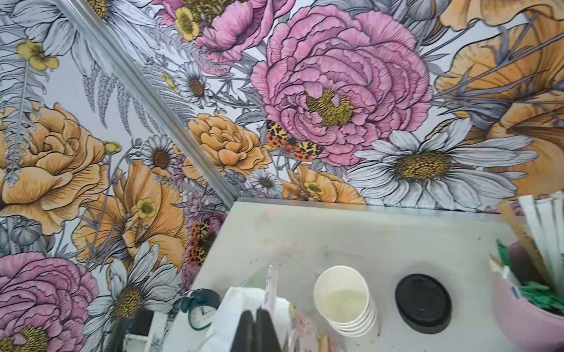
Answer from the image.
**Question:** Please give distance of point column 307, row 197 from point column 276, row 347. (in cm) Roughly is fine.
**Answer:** 76

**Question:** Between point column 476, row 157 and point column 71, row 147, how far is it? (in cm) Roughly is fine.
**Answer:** 86

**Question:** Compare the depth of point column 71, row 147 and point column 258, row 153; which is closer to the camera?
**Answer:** point column 71, row 147

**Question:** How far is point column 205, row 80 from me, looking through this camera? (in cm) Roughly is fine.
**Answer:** 63

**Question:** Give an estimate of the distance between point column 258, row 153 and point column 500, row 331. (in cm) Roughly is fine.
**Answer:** 59

